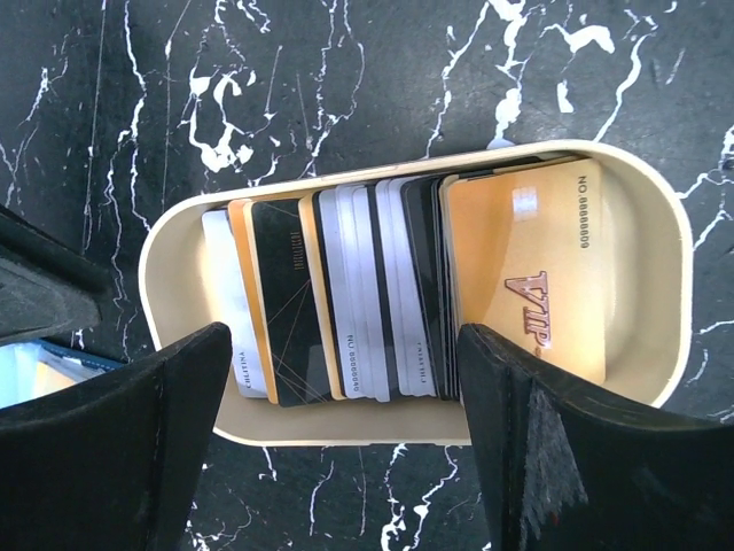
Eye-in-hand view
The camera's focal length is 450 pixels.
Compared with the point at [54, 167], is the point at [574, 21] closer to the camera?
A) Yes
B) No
A

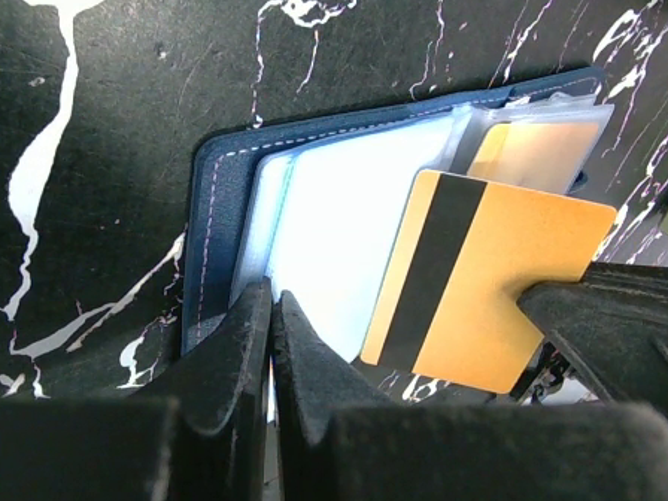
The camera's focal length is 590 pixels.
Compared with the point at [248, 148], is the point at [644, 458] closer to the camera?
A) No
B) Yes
B

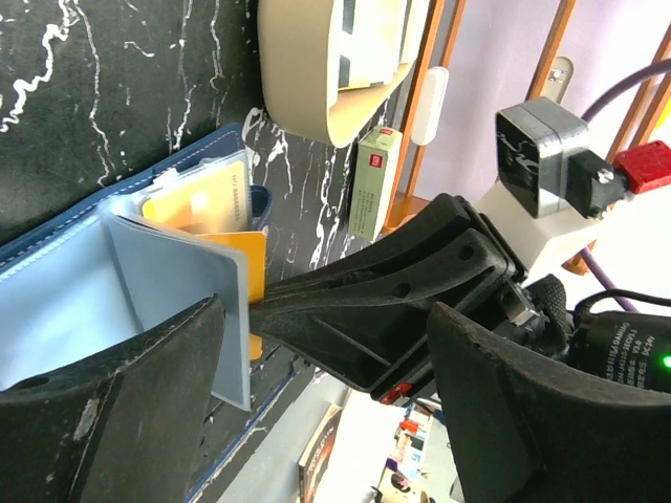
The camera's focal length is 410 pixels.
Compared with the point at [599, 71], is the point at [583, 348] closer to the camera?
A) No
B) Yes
B

